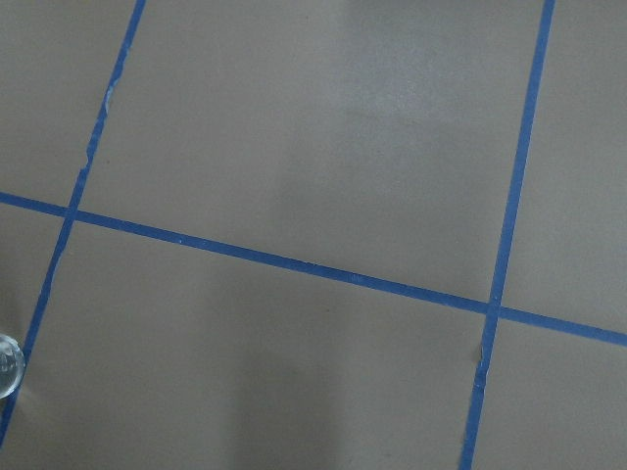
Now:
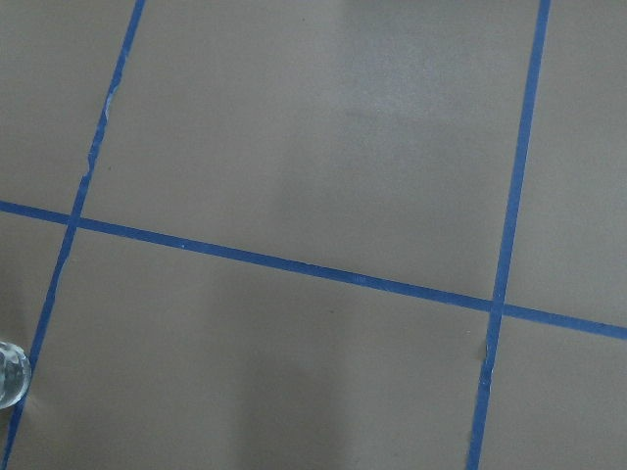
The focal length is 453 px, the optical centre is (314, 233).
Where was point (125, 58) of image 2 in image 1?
[127, 51]
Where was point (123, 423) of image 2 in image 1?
[116, 418]
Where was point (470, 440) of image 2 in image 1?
[464, 441]
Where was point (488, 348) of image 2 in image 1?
[483, 350]
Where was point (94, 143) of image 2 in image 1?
[93, 136]
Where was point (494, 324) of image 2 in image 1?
[490, 326]
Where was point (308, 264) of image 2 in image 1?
[305, 263]
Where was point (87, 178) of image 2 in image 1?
[86, 171]
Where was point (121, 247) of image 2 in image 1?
[118, 241]
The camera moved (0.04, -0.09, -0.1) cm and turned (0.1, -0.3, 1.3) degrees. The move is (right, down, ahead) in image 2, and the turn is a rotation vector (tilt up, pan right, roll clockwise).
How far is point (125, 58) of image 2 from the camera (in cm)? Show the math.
In image 1: (127, 51)
Lens distortion: small
Corrected for the turn = (127, 51) rotated by (-0.1, 0.3, -1.3) degrees = (126, 57)
Parallax in x = 126 - 125 = 1 px, too small to triangulate
Estimated depth: about 46.1 cm
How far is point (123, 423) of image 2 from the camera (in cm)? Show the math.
In image 1: (116, 418)
Lens distortion: small
Corrected for the turn = (116, 418) rotated by (-0.1, 0.3, -1.3) degrees = (123, 423)
Parallax in x = 123 - 123 = 0 px, too small to triangulate
Estimated depth: about 40.4 cm
